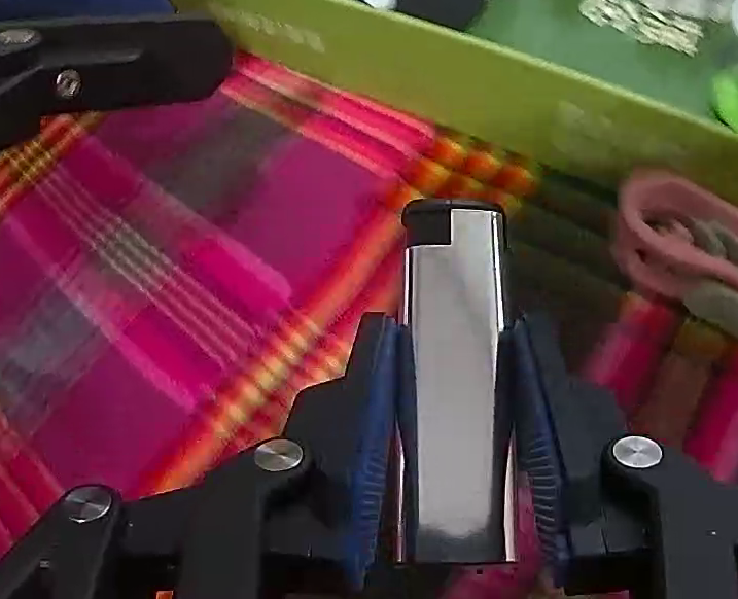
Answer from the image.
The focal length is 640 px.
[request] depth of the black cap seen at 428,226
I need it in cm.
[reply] about 13.1 cm
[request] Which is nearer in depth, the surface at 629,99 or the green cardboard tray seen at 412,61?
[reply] the surface at 629,99
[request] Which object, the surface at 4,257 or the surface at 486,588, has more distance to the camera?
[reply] the surface at 4,257
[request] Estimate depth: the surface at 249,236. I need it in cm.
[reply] about 16.2 cm
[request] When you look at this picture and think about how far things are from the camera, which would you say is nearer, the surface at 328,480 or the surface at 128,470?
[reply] the surface at 328,480
